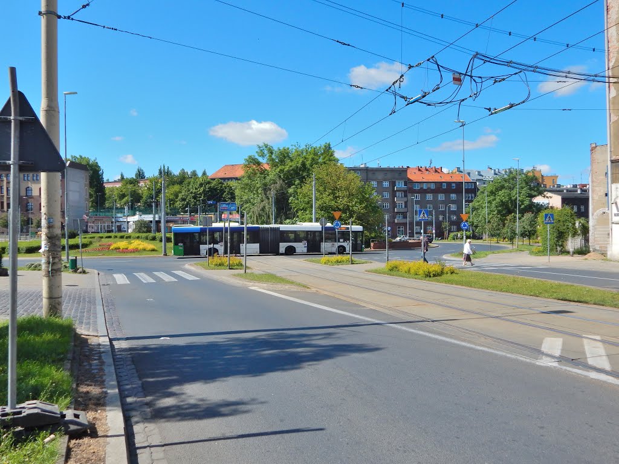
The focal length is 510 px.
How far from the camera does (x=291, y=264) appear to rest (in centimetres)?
3062

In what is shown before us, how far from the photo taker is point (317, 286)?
1850 centimetres

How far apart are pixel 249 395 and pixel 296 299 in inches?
360

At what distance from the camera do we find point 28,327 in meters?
7.52

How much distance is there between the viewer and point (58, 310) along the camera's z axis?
329 inches

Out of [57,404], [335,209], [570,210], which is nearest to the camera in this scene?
[57,404]

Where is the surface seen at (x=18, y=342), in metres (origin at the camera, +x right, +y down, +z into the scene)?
(-3.73, 1.42, 6.55)

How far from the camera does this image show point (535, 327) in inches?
387

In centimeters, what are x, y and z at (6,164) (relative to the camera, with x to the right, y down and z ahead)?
(-256, -57, 432)

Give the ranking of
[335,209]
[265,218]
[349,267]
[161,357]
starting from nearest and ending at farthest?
1. [161,357]
2. [349,267]
3. [335,209]
4. [265,218]

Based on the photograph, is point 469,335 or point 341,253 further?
point 341,253

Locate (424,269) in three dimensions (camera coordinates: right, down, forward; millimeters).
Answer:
(4684, 1512, 20797)

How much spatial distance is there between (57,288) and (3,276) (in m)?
14.9

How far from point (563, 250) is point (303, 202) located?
28103 mm

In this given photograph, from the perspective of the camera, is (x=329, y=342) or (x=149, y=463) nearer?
(x=149, y=463)

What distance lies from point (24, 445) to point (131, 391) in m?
2.14

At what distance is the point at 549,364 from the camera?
7094mm

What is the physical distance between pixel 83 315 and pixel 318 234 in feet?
109

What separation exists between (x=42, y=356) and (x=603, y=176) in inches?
1610

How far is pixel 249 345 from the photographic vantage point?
26.7ft

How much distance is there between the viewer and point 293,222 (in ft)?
198

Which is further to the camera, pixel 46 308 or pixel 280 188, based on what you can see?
pixel 280 188

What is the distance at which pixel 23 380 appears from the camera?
16.8 ft
